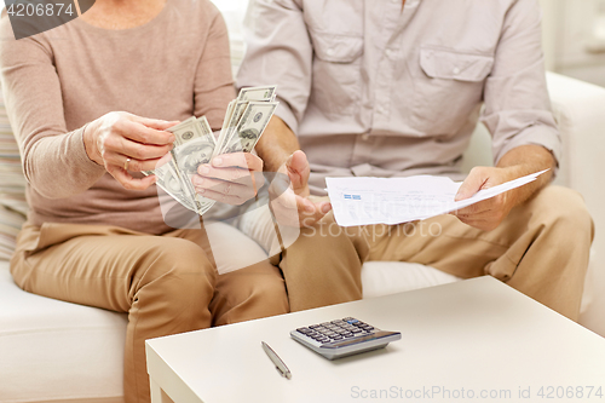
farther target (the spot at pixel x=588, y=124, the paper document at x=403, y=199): spot at pixel x=588, y=124
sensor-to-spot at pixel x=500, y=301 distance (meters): 1.25
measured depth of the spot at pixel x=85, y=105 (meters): 1.39
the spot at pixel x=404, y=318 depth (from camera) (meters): 1.19
